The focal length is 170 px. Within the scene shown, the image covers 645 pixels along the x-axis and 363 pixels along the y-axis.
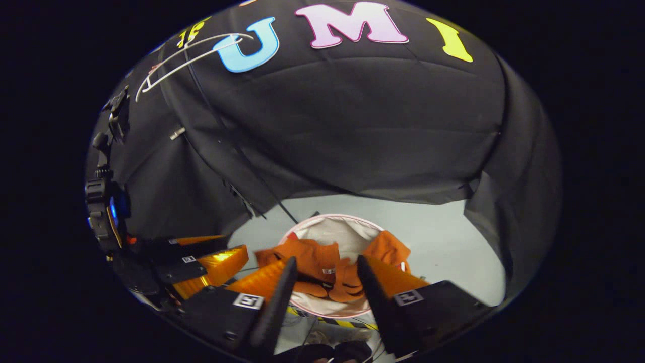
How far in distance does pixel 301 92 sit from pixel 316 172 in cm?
52.2

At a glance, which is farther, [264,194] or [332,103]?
[264,194]

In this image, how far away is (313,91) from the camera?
0.510m

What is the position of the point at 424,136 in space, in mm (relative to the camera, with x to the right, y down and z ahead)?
(444, -249, 590)

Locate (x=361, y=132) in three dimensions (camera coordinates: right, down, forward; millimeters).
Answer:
(159, -260, 648)

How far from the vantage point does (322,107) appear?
56.9cm

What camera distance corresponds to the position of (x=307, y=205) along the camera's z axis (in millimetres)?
1251

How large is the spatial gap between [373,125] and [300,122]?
311 millimetres

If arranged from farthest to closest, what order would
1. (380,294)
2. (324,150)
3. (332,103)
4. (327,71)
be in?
(324,150) > (332,103) > (327,71) > (380,294)

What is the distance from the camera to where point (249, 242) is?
1241 millimetres

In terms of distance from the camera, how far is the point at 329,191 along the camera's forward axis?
46.22 inches

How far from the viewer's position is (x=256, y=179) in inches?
39.78

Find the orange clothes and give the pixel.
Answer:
[327, 264]

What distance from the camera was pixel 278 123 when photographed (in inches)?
26.31

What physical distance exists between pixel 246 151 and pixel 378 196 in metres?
0.894

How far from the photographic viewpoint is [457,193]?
0.861m

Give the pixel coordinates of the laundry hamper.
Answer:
[322, 224]

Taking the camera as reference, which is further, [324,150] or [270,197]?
[270,197]

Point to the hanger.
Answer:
(189,55)

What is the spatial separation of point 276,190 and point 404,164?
844 millimetres
